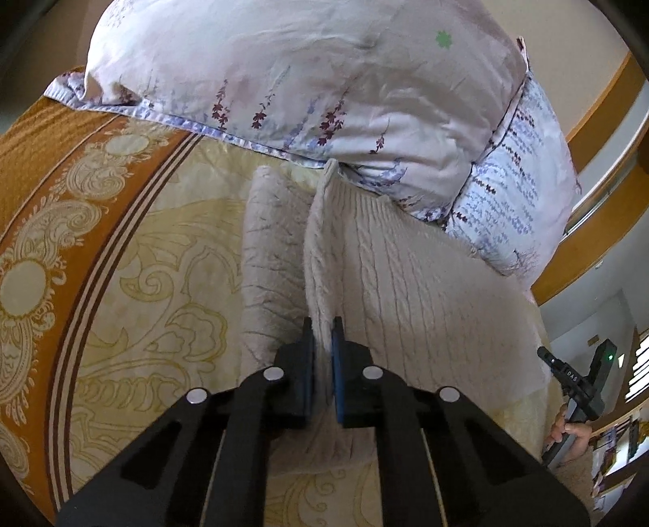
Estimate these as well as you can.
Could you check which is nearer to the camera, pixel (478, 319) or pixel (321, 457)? pixel (321, 457)
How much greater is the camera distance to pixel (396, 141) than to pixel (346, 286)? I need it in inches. 3.2
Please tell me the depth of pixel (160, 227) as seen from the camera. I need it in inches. 5.2
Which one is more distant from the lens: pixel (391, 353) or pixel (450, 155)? pixel (450, 155)
